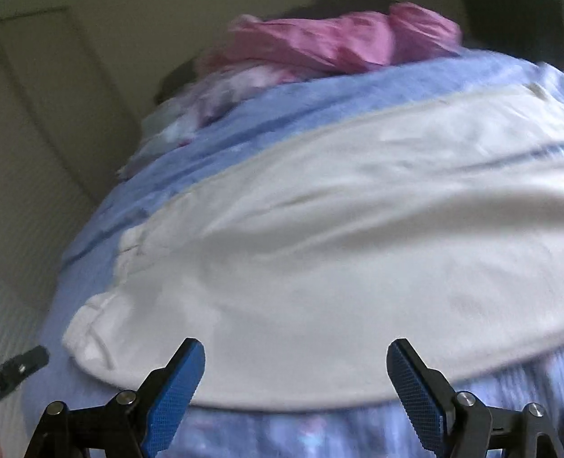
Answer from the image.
Q1. Estimate depth: the spot at pixel (71, 310).
A1. 47.5 cm

Q2. Is the camera more than 15 cm away from the cream fabric pants at (359, 241)?
A2. yep

Q3. Pick the farther one: the spot at pixel (59, 257) or the spot at pixel (432, 294).
A3. the spot at pixel (59, 257)

Q4. What's the depth of the spot at pixel (377, 163) in this frame?
A4. 33.3 cm

Q5. Tell me the distance from the camera to the spot at pixel (483, 305).
A5. 17.1 cm

Q6. Depth-wise, the spot at pixel (126, 126) or the spot at pixel (513, 357): which comes first?
A6. the spot at pixel (513, 357)

Q7. I need the actual distance from the cream fabric pants at (359, 241) to the spot at pixel (126, 126), not the on-screen one.
A7. 245.0 cm

